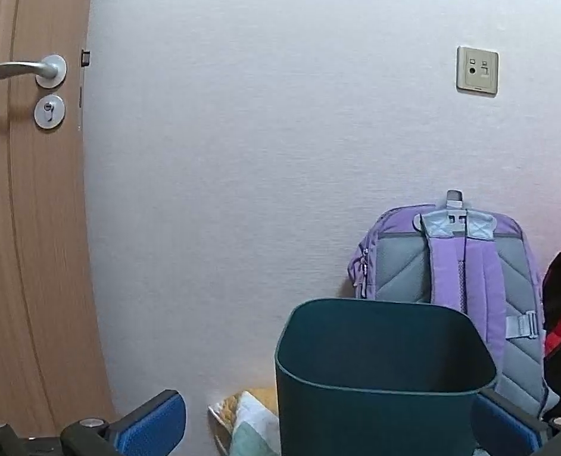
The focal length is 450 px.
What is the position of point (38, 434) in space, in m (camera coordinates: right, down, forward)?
(-0.492, 0.383, 0.721)

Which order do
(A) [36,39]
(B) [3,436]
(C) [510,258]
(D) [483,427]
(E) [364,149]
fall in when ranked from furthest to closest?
(E) [364,149], (C) [510,258], (A) [36,39], (D) [483,427], (B) [3,436]

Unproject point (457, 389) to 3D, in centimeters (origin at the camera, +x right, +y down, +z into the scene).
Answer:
(22.3, 20.1, 50.8)

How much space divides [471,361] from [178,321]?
22.65 inches

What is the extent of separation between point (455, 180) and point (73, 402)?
32.67 inches

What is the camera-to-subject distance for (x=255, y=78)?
2.510 feet

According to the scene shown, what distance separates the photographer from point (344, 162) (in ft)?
2.60

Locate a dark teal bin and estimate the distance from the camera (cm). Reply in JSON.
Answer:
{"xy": [382, 403], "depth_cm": 35.6}

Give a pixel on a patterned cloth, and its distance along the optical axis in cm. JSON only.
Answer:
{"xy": [251, 439], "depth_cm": 70.4}

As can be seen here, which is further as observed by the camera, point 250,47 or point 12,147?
point 250,47

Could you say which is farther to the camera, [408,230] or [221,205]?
[221,205]

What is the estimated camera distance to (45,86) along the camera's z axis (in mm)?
602

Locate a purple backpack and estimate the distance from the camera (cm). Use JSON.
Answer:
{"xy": [454, 260], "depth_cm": 68.8}

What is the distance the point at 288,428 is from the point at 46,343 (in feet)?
1.69

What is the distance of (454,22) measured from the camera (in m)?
0.73

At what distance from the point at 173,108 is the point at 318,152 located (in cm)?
27.5

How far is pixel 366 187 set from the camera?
0.80m

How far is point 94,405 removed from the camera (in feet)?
2.43

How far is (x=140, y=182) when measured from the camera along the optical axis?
80.1 cm

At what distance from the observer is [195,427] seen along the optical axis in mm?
909
